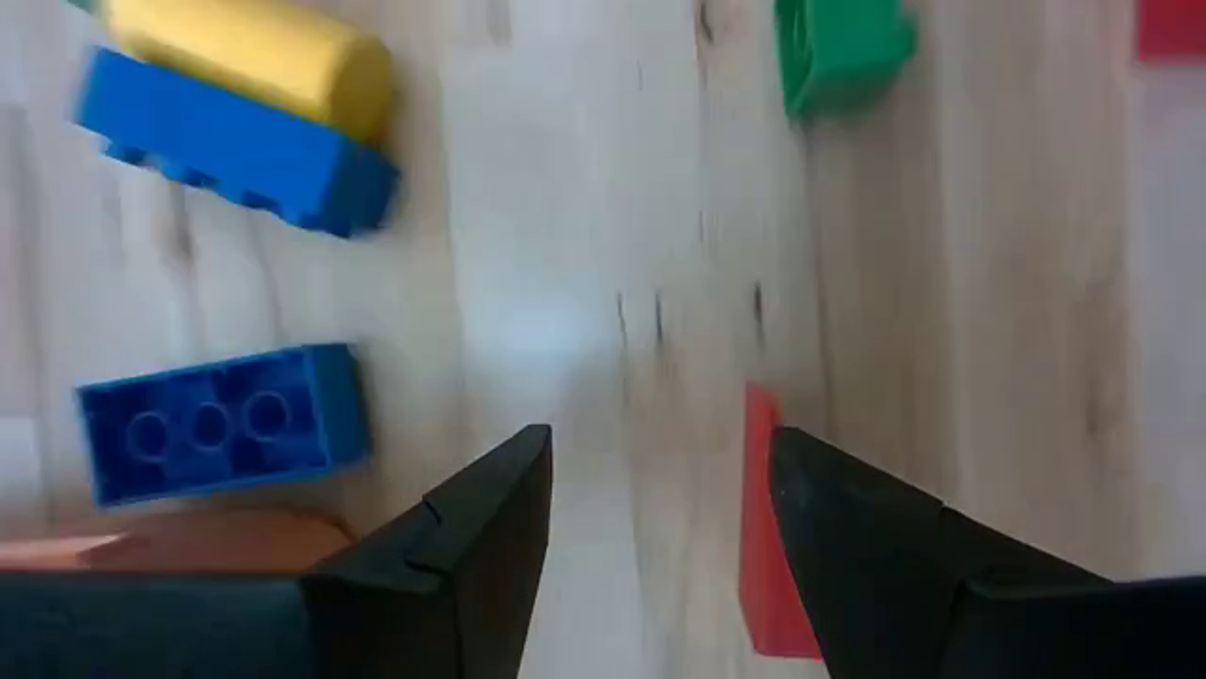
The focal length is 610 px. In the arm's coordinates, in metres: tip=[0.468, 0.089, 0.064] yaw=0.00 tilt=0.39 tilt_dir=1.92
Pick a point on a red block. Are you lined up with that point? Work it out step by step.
Red block: pixel (764, 549)
Where the gripper would land: (676, 421)
Gap right in the picture ≈ 0.021 m
Gap up in the picture ≈ -0.028 m
Picture right, in the arm's axes = (cos(yaw), sin(yaw)) = (cos(0.00), sin(0.00)) = (1.000, 0.000)
Picture up, in the arm's axes = (-sin(yaw), cos(yaw)) = (0.000, 1.000)
Move = gap right · picture right + gap up · picture up = 0.021 · (1.000, 0.000) + (-0.028) · (0.000, 1.000) = (0.021, -0.028) m
Target = tip + move = (0.468, 0.089) + (0.021, -0.028) = (0.489, 0.061) m
Distance to move = √(0.021² + (-0.028)²) = 0.035 m
Lined up (within 0.02 m)? 0.035 ≥ 0.02, so no
